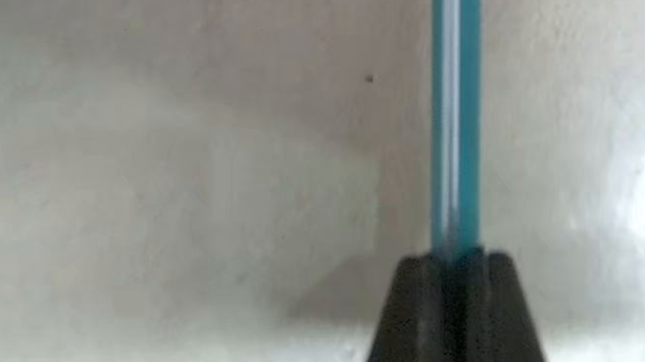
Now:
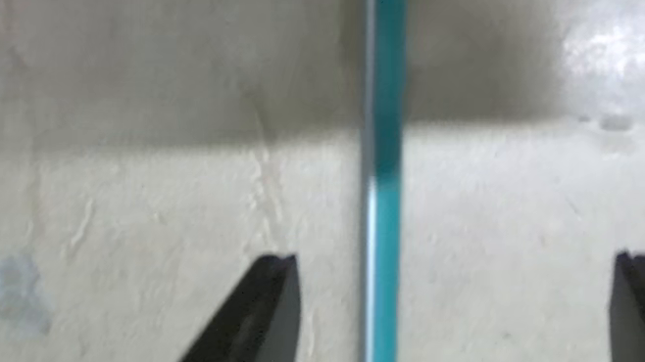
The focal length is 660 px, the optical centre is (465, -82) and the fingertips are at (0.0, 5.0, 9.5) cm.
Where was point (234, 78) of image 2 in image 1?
out of view
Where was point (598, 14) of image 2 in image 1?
[234, 158]
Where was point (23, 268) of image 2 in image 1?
out of view
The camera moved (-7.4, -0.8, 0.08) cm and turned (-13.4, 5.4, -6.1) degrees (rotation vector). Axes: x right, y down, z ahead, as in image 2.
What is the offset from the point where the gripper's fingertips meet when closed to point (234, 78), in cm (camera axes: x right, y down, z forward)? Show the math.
Match in image 1: out of view, so can't triangulate
Depth ~ 11.0 cm
Right of the camera ~ -3.8 cm
Down from the camera ~ 2.5 cm
From the fingertips = (right, down, depth) - fingertips = (-3.8, 2.5, 11.0) - (0.0, 5.0, 9.5) = (-3.8, -2.5, 1.5) cm
Would the fingertips close on that exact spot? no
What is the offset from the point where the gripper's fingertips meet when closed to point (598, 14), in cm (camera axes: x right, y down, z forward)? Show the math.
Match in image 1: (234, 158)
Lens distortion: small
Without the rotation = (234, 158) rotated by (13.4, -5.4, 6.1) degrees = (159, -28)
Disparity in x = 159 - 598 = -439 px
Pixels from centre = 159 - 465 = -306 px
Depth = (focal length * move right - pixels from centre * move ahead) / disparity = (660 * (-7.4) - (-306) * 0.08) / (-439) = (-4884 - (-24.48)) / (-439) = -4859.52 / (-439) = 11.1 cm
Right of the camera = (x - centre x) * depth / focal length = (598 - 465) * 11.1 / 660 = 2.2 cm
Down from the camera = (y - centre y) * depth / focal length = (14 - (-82)) * 11.1 / 660 = 1.6 cm
From the fingertips = (right, down, depth) - fingertips = (2.2, 1.6, 11.1) - (0.0, 5.0, 9.5) = (2.2, -3.4, 1.6) cm
Would the fingertips close on that exact spot? no
